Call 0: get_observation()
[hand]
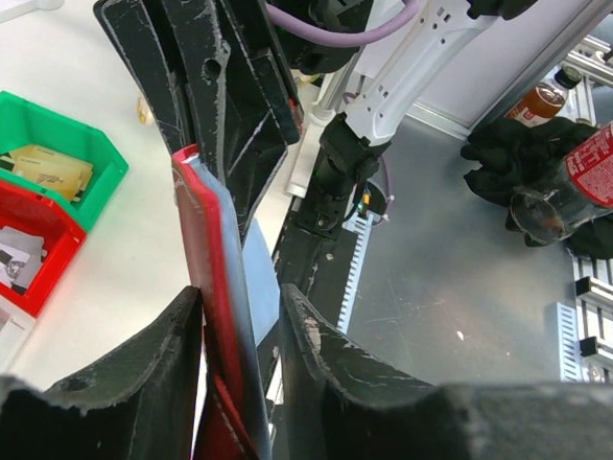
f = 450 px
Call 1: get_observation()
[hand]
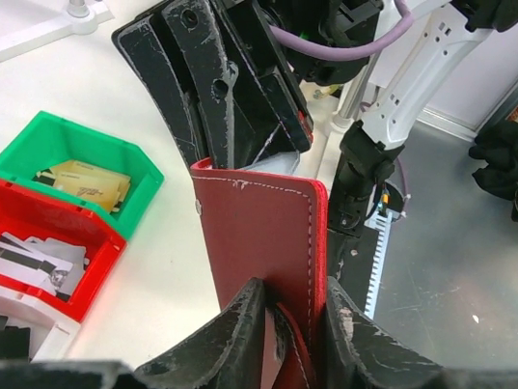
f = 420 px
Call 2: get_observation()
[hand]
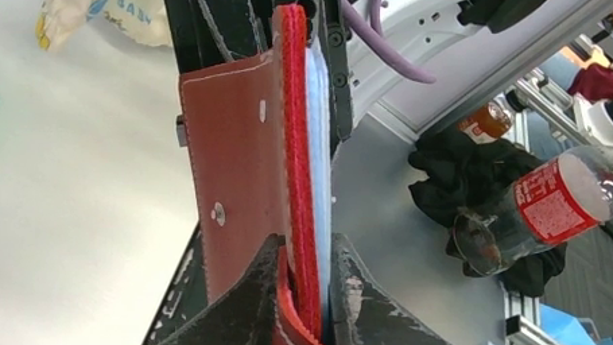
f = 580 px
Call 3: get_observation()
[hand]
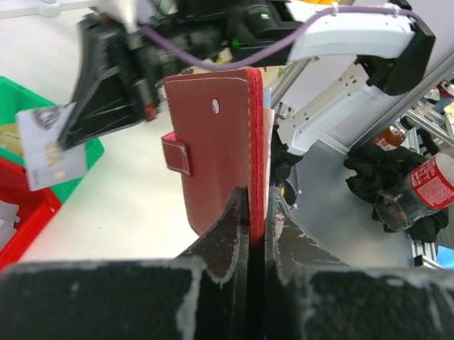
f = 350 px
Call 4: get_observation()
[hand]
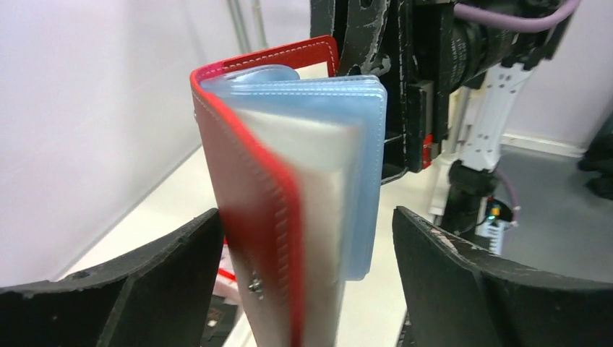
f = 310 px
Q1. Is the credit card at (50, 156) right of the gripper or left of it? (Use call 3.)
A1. left

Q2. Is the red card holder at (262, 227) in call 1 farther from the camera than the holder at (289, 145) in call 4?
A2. yes

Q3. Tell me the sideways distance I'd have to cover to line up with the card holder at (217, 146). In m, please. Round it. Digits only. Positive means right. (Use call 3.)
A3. -0.02

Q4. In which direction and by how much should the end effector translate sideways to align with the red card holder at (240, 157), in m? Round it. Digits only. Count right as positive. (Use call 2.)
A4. -0.02

